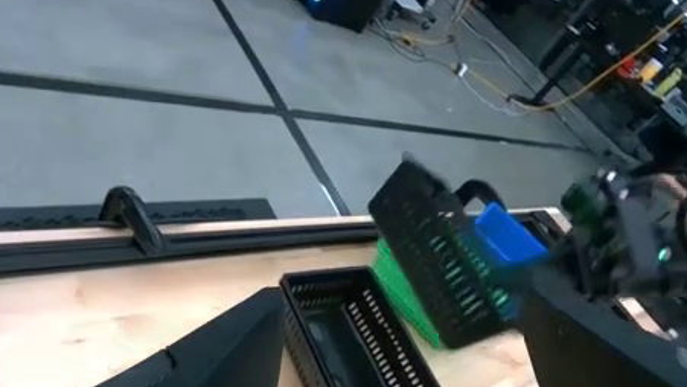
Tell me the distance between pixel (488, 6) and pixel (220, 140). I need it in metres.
Close to 4.12 m.
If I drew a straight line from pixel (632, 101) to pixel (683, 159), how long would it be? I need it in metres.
About 0.67 m, straight-line.
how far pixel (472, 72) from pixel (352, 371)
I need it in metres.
Roughly 4.33 m in a straight line.
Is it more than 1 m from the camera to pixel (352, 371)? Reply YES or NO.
NO
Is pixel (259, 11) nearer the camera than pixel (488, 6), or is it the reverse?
Pixel (259, 11) is closest.
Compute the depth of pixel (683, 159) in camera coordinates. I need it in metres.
Approximately 4.07 m.
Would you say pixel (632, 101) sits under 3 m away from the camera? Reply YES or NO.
NO
